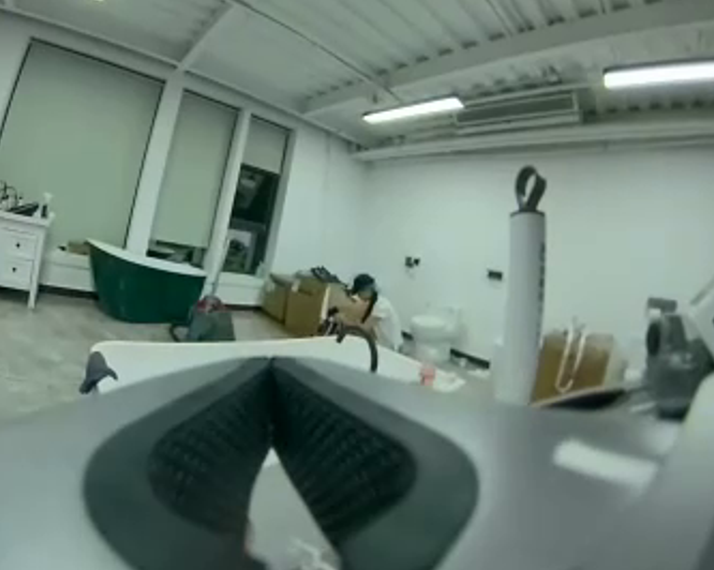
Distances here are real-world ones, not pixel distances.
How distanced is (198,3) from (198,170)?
72.88 inches

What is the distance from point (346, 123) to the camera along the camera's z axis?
13.364ft

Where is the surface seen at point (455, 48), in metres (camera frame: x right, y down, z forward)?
(0.942, -1.863, 2.261)

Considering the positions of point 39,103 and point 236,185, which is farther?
point 236,185

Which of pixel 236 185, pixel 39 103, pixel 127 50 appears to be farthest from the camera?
pixel 236 185

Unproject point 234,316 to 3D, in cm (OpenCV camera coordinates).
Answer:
(-136.5, 40.0, 356.9)

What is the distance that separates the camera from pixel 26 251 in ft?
5.550

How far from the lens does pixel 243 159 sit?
3.563 m

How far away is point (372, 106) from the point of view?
3.484 m

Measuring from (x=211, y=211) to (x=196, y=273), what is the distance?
0.952 metres

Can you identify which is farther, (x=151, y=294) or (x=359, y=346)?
(x=151, y=294)

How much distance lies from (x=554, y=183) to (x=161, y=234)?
4264mm

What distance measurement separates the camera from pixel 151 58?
2.307m

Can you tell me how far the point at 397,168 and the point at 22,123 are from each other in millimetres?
4683

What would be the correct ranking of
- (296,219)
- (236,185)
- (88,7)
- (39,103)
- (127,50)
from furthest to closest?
1. (296,219)
2. (236,185)
3. (127,50)
4. (39,103)
5. (88,7)

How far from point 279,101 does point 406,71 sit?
1.607 m

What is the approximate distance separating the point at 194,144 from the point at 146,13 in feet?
5.001

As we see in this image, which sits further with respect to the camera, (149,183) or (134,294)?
(149,183)

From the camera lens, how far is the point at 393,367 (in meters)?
1.689

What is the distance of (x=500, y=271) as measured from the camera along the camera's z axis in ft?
12.120

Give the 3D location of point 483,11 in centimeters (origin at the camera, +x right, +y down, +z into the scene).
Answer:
(102.9, -178.9, 177.3)

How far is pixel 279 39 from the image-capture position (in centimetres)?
226.3

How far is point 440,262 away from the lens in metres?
4.151
